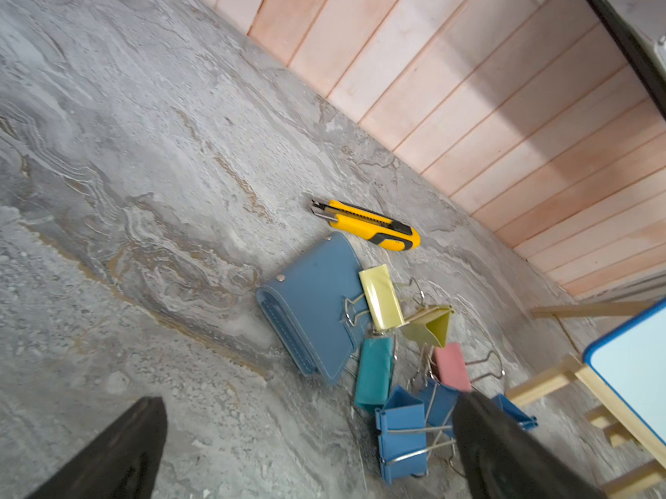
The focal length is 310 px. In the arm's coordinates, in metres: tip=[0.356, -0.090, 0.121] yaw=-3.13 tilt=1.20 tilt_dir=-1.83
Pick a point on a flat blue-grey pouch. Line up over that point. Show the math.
Flat blue-grey pouch: at (311, 309)
Where the gripper would land: (195, 436)
Gap right in the picture ≈ 0.060 m
Gap up in the picture ≈ 0.073 m
Picture right, in the arm's axes = (cos(yaw), sin(yaw)) = (cos(-3.13), sin(-3.13)) = (-1.000, -0.012)
Picture up, in the arm's axes = (-sin(yaw), cos(yaw)) = (0.012, -1.000)
Move = gap right · picture right + gap up · picture up = 0.060 · (-1.000, -0.012) + 0.073 · (0.012, -1.000) = (-0.059, -0.074) m
New position = tip + move = (0.356, -0.090) + (-0.059, -0.074) = (0.297, -0.164) m
Length of the move = √((-0.059)² + (-0.074)²) = 0.095 m
Already lined up (within 0.02 m)? 0.095 ≥ 0.02, so no
